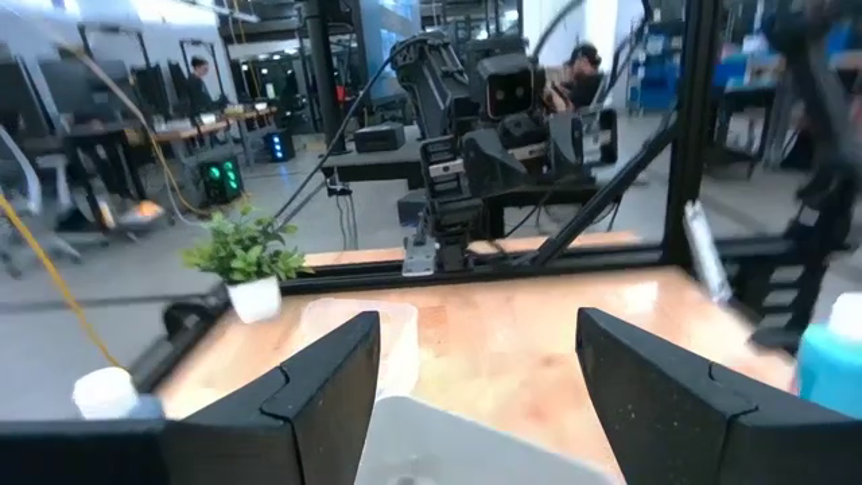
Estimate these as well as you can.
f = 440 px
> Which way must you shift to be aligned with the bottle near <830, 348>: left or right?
right
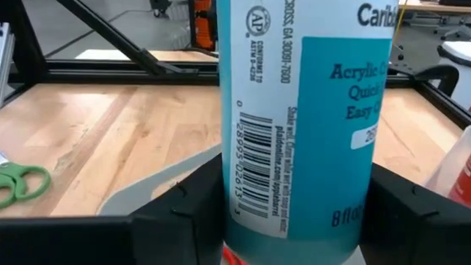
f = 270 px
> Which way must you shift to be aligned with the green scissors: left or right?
left
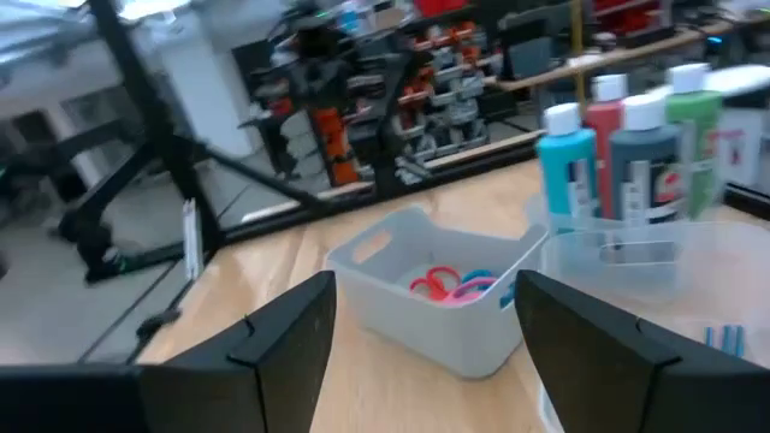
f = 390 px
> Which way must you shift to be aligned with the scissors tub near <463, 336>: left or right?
right
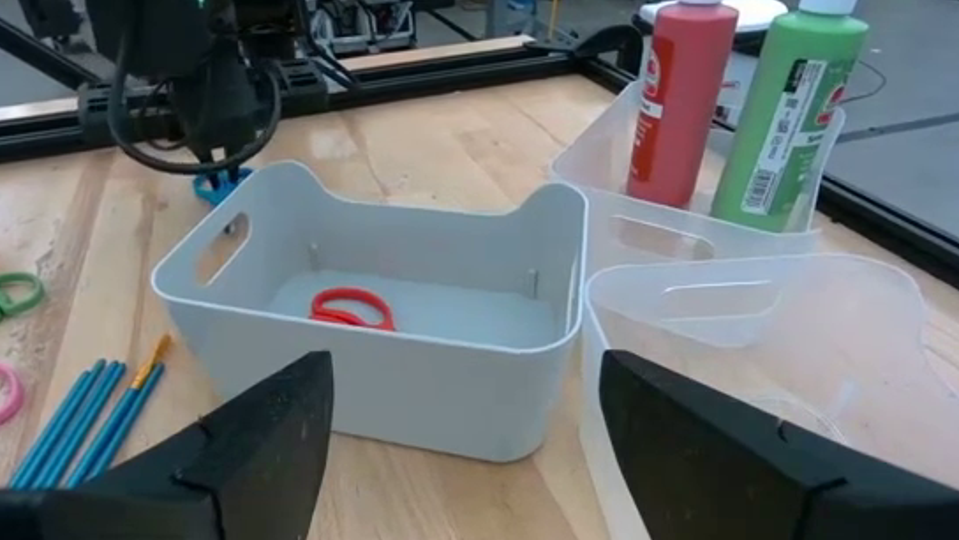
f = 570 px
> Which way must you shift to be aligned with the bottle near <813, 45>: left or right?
right
